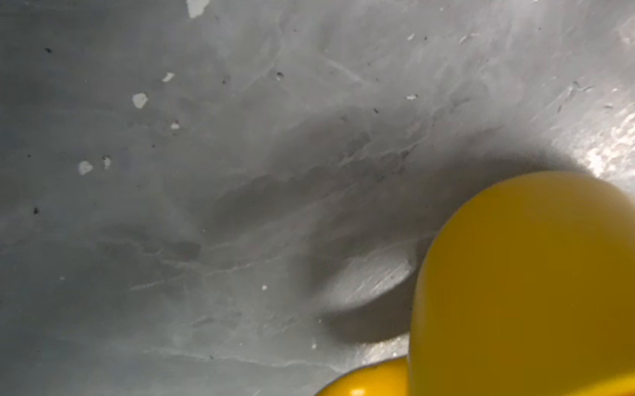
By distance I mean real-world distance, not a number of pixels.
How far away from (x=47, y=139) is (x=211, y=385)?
3.56 inches

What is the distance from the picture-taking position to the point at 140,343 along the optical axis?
0.187 meters

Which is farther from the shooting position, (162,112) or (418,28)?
(162,112)

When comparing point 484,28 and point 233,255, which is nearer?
point 484,28

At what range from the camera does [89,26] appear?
164 mm

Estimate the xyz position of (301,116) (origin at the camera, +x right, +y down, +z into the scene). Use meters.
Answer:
(-0.004, -0.023, 0.158)

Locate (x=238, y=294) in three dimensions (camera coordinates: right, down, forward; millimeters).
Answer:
(-24, 29, 176)

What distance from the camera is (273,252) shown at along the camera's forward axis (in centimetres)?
17.0

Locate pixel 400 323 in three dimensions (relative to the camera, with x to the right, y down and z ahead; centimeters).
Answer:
(2.9, 3.9, 16.8)

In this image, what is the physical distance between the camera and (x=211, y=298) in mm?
178

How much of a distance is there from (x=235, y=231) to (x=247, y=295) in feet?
0.068

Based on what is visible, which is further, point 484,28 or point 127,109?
point 127,109

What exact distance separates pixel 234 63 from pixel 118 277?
7.7cm

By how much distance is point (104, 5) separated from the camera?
0.162m

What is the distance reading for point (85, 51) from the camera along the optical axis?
0.545 feet

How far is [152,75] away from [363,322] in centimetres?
9.8

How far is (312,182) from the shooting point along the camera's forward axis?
0.162m

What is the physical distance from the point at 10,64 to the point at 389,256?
12.6cm

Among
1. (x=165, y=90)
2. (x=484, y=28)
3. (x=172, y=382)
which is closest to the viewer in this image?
(x=484, y=28)

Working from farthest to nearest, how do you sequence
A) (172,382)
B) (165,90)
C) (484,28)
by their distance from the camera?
(172,382), (165,90), (484,28)

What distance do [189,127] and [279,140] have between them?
0.090ft

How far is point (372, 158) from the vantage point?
157 millimetres

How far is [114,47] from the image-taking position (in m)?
0.164
